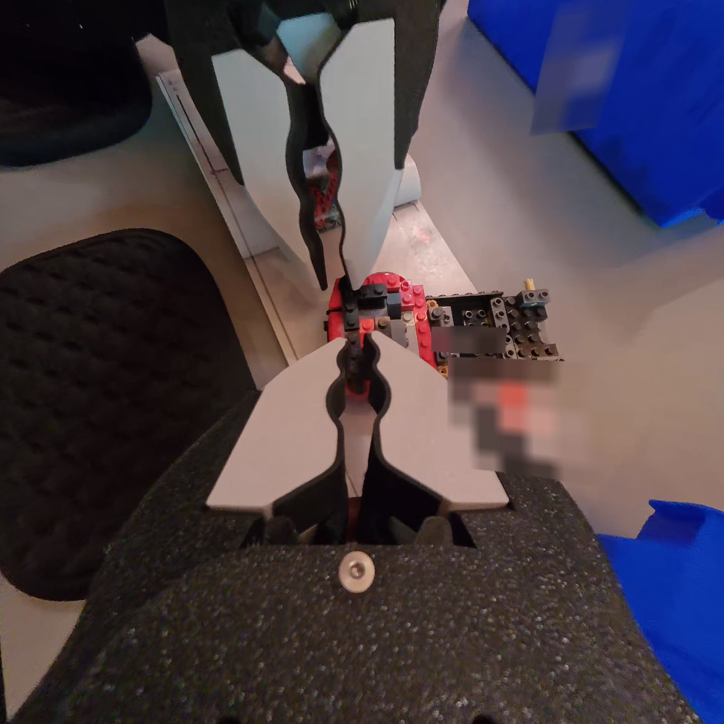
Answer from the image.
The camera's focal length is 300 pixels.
What's the camera's distance to point 578,162?
a: 9.2 inches
b: 19.1 inches
c: 4.4 inches

a: 9.2 inches

Which of these is closer to the viewer: point 37,263 or point 347,208?
a: point 37,263
b: point 347,208

b: point 347,208

Say the depth of point 62,355.
a: 6.1 inches
b: 9.5 inches
c: 2.5 inches
d: 3.9 inches

a: 6.1 inches

how far is it point 592,604 to point 62,355
a: 8.7 inches
b: 14.0 inches

a: 8.7 inches

Which is more close to camera, point 592,604 or point 692,430?
a: point 592,604
b: point 692,430

a: point 592,604

How far into the scene is point 277,248, counting from the camera?
a: 5.0 inches
b: 7.8 inches
c: 19.0 inches
d: 12.2 inches

b: 7.8 inches

